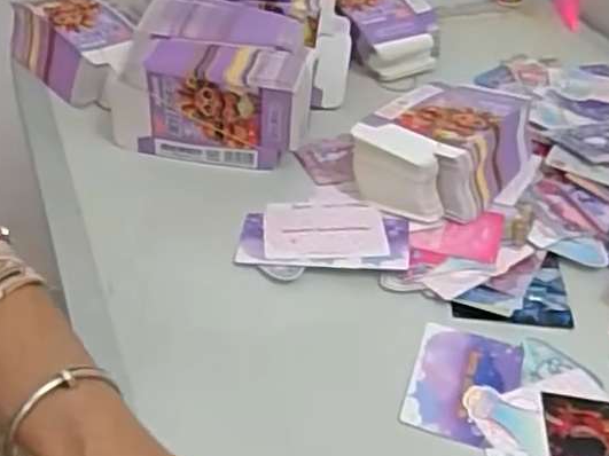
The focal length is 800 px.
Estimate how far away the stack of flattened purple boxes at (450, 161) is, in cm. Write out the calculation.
Edges: (353, 152), (529, 152)
True size ≈ 13.9 cm
Size in pixels = 529 - 353 = 176 px
Depth = focal length * true size / size in pixels = 800 * 13.9 / 176 = 63.2 cm
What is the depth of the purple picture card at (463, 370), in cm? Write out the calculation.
Edges: (479, 335), (447, 439)
True size ≈ 6.7 cm
Size in pixels = sqrt((479 - 447)^2 + (439 - 335)^2) = 109 px
Depth = focal length * true size / size in pixels = 800 * 6.7 / 109 = 49.2 cm
